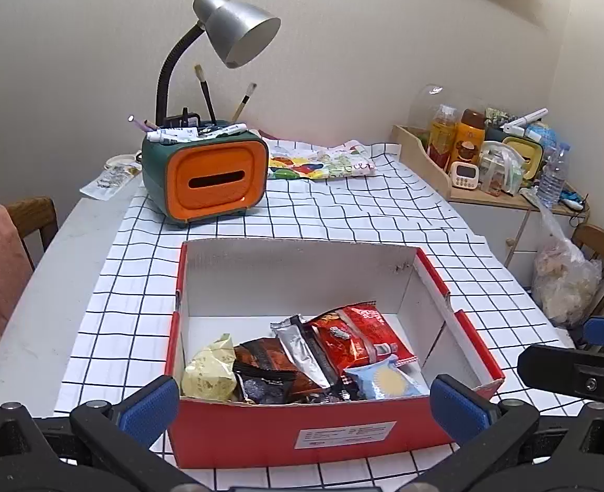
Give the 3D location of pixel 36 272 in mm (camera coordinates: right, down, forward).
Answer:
(-402, 30, 495)

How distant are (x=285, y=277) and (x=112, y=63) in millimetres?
798

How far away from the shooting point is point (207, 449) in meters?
0.28

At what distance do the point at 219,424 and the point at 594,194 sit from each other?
4.168 feet

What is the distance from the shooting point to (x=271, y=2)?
0.87 meters

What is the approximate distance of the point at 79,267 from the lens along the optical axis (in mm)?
519

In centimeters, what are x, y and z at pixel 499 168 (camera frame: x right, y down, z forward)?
(51.2, -21.1, 91.7)

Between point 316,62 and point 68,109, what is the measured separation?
26.86 inches

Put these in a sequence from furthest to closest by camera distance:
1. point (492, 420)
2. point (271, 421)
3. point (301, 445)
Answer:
point (301, 445), point (271, 421), point (492, 420)

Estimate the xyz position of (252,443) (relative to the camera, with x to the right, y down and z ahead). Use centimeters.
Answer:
(-4.0, 15.4, 27.8)

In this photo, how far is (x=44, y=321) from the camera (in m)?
0.42

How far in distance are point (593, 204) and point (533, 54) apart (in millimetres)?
535

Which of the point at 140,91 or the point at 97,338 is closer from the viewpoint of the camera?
the point at 97,338

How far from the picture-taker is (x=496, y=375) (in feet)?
0.99

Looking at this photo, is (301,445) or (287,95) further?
(287,95)

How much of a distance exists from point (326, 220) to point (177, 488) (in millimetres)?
682

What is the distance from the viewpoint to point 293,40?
3.060 ft

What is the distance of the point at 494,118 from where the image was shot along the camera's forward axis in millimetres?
1128

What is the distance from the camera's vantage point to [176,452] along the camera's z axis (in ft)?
0.91

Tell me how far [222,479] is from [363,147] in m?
0.93

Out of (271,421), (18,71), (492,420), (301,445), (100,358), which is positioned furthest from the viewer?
(18,71)

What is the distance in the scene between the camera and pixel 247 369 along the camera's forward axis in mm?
308
